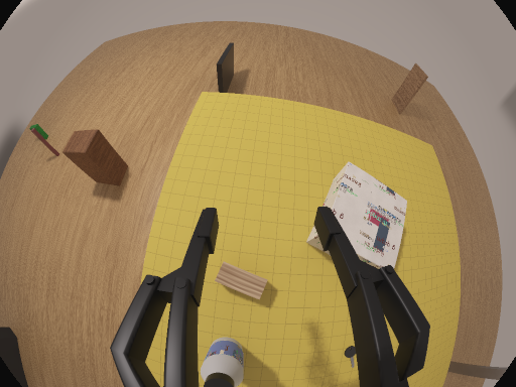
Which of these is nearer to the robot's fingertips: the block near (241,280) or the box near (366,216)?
the block
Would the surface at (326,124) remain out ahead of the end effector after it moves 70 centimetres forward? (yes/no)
no
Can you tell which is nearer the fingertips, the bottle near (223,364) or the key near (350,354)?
the bottle
